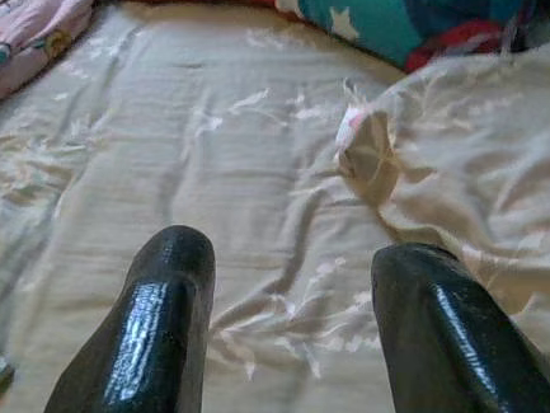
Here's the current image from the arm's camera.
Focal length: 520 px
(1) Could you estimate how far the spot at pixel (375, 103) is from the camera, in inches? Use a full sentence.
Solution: The spot at pixel (375, 103) is at a depth of 22.0 inches.
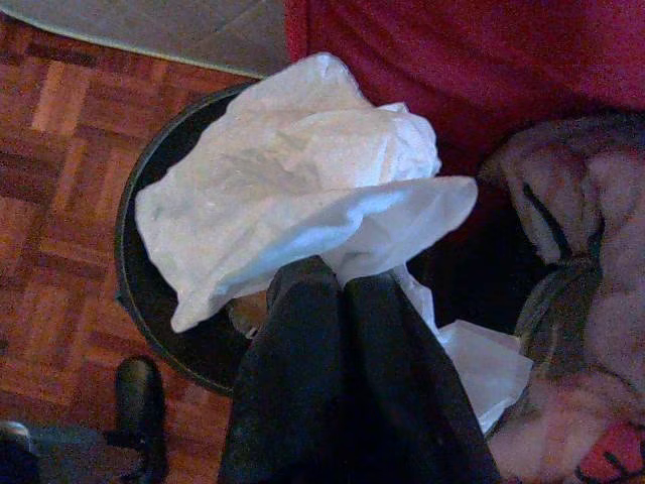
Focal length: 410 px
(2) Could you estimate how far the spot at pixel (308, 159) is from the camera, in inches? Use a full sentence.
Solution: The spot at pixel (308, 159) is at a depth of 4.0 inches.
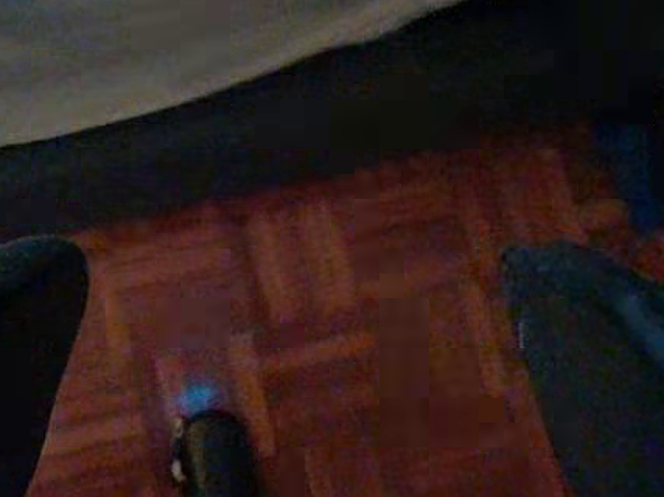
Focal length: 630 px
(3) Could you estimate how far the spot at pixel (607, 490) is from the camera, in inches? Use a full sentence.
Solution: The spot at pixel (607, 490) is at a depth of 3.2 inches.
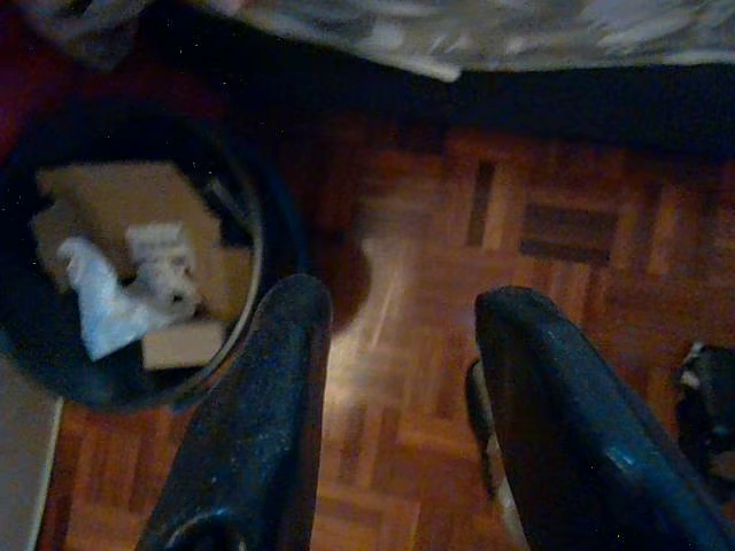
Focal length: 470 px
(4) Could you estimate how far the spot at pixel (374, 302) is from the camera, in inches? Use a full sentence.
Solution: The spot at pixel (374, 302) is at a depth of 26.4 inches.
